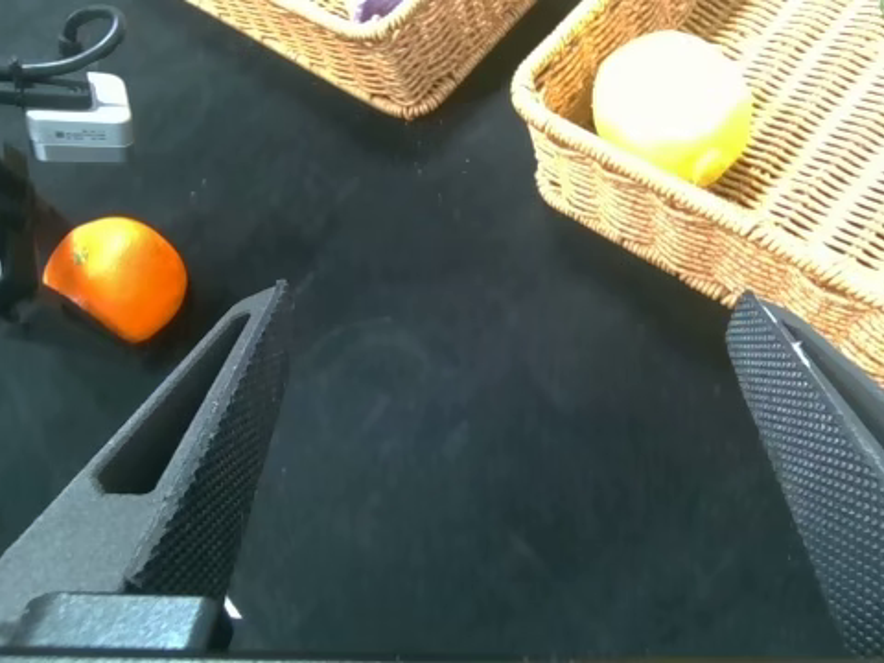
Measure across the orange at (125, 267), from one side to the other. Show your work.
Actual size ~ 6.0 cm
Opposite edges: (91, 316), (153, 229)
Size in pixels = sqrt((153 - 91)**2 + (316 - 229)**2) = 107 px
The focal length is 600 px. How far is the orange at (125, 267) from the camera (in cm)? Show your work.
Distance from the camera = focal length * actual size / size in pixels = 600 * 6.0 / 107 = 33.6 cm
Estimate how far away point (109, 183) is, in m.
0.44
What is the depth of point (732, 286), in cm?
26.1
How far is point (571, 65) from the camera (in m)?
0.29
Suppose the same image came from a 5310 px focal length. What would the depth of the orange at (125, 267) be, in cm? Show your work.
Distance from the camera = focal length * actual size / size in pixels = 5310 * 6.0 / 107 = 297.8 cm
